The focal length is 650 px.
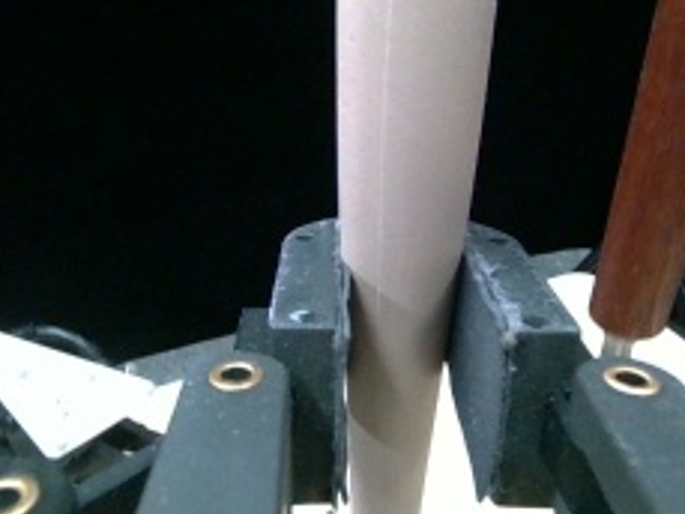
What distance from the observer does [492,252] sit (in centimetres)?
9.2

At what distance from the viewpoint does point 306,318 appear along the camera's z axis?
77mm

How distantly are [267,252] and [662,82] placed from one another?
110.2 centimetres

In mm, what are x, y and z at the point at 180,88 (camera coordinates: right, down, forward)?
(-252, -264, 999)

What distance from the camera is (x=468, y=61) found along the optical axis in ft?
0.242

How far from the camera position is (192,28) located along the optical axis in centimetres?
95.9

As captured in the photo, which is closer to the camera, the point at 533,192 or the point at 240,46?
the point at 240,46

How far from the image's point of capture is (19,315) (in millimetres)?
1094

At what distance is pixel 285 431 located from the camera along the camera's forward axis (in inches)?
2.48

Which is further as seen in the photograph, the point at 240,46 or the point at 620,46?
the point at 620,46

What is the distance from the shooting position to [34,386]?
0.975 ft

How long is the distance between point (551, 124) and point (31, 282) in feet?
3.344

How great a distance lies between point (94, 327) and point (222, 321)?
9.18 inches

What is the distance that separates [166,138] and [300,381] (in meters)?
1.014

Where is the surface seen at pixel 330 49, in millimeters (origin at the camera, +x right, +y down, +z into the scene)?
(-20, -343, 1056)

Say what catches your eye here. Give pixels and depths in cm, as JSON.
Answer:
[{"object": "pale handle", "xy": [417, 61], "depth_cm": 7.3}]

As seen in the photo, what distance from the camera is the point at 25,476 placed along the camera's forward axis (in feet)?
0.184

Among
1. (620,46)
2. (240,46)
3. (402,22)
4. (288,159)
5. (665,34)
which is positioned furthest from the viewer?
(620,46)
